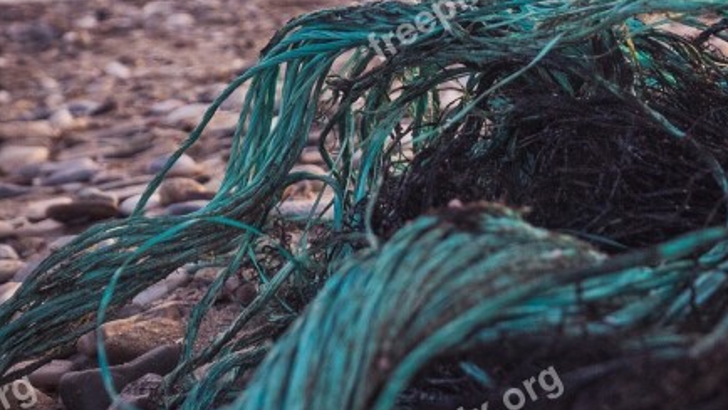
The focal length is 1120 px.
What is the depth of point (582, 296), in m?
0.334
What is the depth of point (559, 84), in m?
0.466
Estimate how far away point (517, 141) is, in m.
0.457
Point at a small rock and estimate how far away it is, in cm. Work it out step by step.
Position in the image: (96, 394)
Opposite edges: (62, 402), (180, 350)
Apparent size = √((180 - 62)² + (402 - 350)²) = 129 px
True size ≈ 5.5 cm
Depth = focal length × true size / apparent size = 1120 × 5.5 / 129 = 47.8 cm
